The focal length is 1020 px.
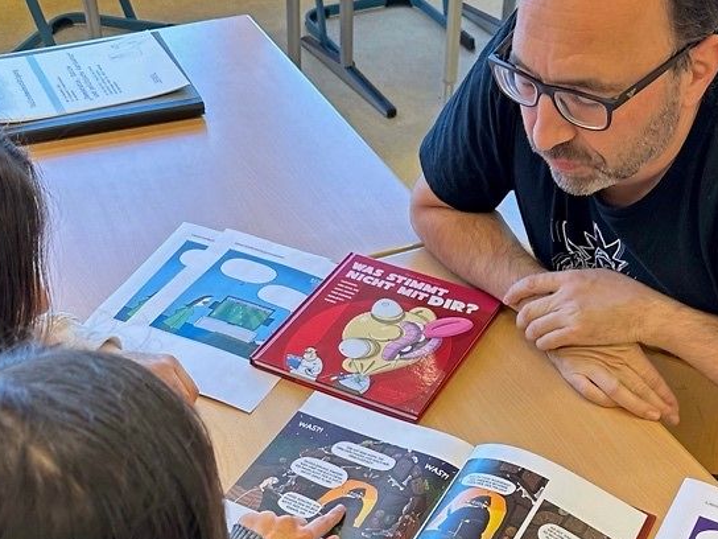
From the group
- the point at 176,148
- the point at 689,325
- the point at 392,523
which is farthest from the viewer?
the point at 176,148

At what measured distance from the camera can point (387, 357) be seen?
1.16 m

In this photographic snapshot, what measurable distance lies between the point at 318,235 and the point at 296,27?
184cm

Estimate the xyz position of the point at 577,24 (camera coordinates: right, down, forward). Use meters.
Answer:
(0.23, -0.26, 1.08)

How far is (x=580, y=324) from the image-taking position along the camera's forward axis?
1150mm

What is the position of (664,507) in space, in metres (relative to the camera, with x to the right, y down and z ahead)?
(0.30, 0.24, 1.00)

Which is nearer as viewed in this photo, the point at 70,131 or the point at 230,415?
the point at 230,415

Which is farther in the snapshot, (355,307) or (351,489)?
(355,307)

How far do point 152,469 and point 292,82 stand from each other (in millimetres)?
1215

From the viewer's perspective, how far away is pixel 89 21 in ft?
8.70

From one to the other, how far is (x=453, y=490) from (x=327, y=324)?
11.3 inches

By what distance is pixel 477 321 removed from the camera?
1218 millimetres

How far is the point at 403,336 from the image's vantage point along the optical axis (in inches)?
46.7

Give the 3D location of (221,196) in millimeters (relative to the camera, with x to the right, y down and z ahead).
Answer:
(-192, -102, 1426)

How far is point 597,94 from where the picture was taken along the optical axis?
1113 millimetres

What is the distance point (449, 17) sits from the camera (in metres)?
2.95

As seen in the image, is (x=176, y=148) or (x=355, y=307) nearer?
(x=355, y=307)

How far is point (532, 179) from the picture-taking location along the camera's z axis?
52.4 inches

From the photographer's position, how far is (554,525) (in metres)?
0.96

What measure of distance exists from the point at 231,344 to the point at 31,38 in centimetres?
243

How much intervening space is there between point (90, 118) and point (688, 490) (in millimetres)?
1005

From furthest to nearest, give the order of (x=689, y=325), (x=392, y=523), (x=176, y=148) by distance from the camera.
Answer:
(x=176, y=148) → (x=689, y=325) → (x=392, y=523)

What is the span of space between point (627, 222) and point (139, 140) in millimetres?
735
